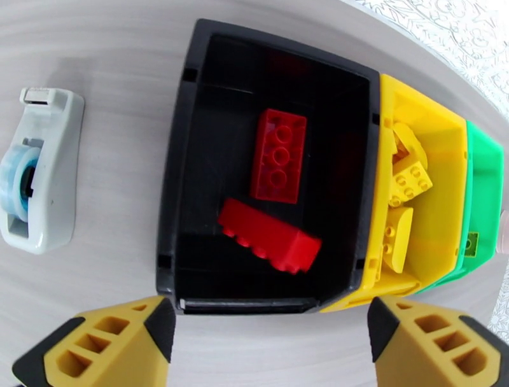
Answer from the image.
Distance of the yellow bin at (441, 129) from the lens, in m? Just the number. 0.198
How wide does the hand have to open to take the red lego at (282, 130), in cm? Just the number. 3.5
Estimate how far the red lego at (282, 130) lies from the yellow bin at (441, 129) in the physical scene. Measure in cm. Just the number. 15.0
